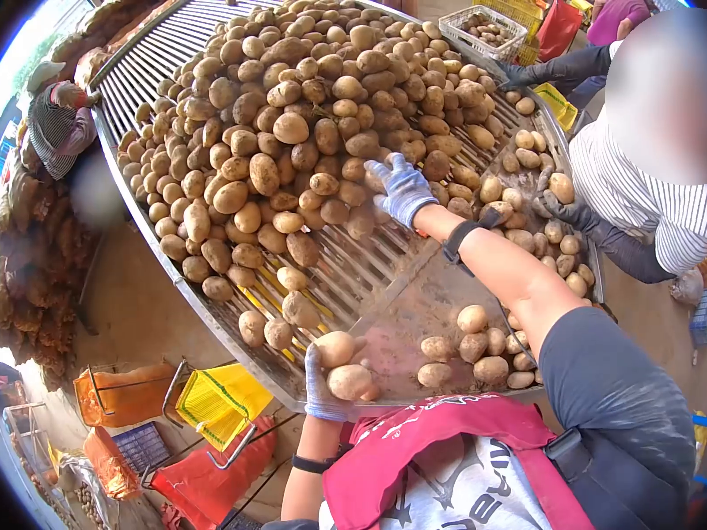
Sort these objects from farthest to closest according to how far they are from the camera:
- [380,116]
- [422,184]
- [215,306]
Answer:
1. [215,306]
2. [380,116]
3. [422,184]

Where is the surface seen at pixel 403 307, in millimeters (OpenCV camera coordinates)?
(98, 84, 530)

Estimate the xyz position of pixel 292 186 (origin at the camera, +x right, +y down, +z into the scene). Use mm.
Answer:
(-128, -162, 540)

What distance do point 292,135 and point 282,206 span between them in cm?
13.9

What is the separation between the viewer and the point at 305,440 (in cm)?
34.7

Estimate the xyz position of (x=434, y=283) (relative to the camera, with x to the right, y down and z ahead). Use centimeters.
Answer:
(16.6, 3.8, 54.1)

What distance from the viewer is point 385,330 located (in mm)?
528

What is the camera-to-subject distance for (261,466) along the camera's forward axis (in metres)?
1.075

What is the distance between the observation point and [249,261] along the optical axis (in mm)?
517

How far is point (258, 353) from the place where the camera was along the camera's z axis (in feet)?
1.767

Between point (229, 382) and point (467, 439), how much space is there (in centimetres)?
69.1

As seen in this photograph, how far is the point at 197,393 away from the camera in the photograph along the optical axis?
69.0 cm

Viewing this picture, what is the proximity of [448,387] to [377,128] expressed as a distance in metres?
0.559

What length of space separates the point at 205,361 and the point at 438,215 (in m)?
1.541

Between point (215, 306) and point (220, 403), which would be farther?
point (220, 403)

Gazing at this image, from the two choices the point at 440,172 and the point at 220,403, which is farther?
the point at 220,403

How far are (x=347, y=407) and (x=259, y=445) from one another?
1100 mm

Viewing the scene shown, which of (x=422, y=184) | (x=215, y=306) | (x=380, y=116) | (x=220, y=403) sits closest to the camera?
(x=422, y=184)

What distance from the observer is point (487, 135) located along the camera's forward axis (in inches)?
21.00

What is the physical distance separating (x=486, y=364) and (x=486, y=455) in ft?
1.109

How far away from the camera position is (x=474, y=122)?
0.561 m

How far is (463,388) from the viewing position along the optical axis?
506 millimetres
